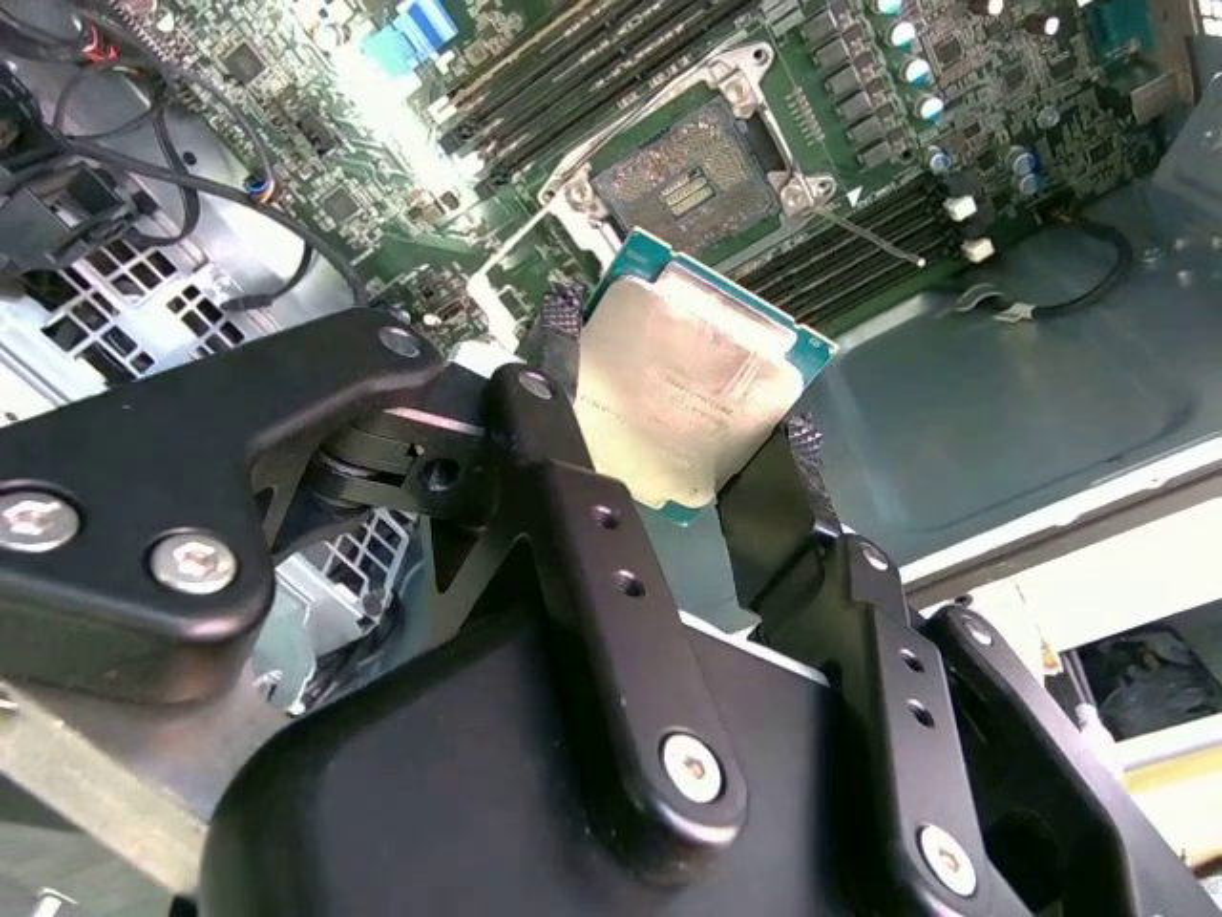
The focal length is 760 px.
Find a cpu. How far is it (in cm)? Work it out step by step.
Pixel: (695, 392)
Opposite edges: (582, 328), (765, 438)
Apparent span = √((765 − 582)² + (438 − 328)²) = 214 px
True span ≈ 4.2 cm
Distance = focal length × true span / apparent span = 760 × 4.2 / 214 = 14.9 cm
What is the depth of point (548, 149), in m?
0.292
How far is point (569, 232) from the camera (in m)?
0.312
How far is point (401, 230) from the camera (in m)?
0.315
